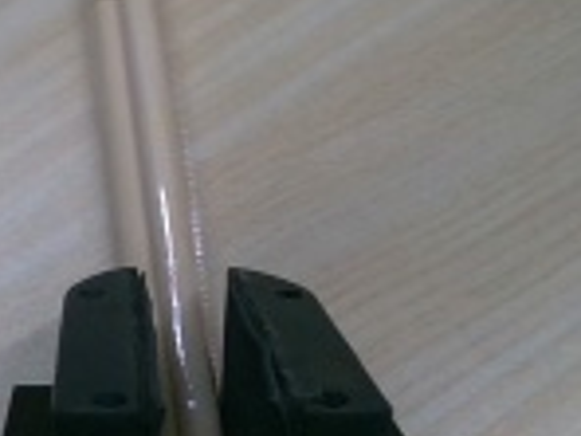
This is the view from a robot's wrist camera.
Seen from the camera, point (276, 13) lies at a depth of 14.9 centimeters.
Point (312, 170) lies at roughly 13.5 centimeters from the camera.
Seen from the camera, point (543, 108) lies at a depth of 14.8 centimeters.
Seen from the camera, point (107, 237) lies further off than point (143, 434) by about 4.9 centimeters.
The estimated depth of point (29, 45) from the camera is 13.7 centimeters.
